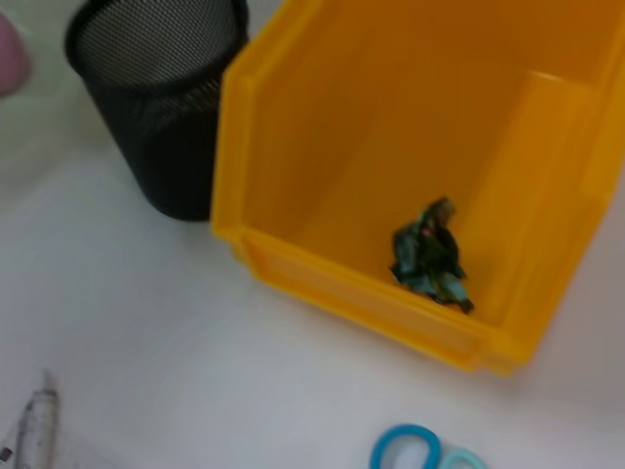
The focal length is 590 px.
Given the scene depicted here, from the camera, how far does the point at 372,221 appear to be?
319 mm

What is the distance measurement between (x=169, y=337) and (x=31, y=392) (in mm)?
68

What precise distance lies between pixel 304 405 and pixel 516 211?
15.1 centimetres

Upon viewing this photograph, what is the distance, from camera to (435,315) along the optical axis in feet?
0.751

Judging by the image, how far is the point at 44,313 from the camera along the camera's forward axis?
308 mm

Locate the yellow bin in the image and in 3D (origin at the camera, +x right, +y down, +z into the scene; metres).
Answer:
(322, 147), at (0.002, -0.049, 0.323)

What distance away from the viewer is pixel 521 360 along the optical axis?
21.4 centimetres

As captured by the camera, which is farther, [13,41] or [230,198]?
[13,41]

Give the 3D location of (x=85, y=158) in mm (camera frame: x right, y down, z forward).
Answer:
(-142, -47, 363)

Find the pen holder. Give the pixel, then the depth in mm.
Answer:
[161,93], 256 mm

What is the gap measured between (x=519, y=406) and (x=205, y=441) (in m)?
0.141

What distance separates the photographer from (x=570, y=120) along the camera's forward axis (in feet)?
1.141

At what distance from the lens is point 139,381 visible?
28.4cm

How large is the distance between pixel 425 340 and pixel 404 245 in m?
0.052

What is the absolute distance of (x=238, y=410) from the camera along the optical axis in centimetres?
27.3

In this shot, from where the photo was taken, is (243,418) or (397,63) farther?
(397,63)

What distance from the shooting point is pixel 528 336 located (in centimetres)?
21.5

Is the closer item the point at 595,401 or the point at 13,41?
the point at 595,401

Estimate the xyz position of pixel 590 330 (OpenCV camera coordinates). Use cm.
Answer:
(12.8, 4.5, 28.3)
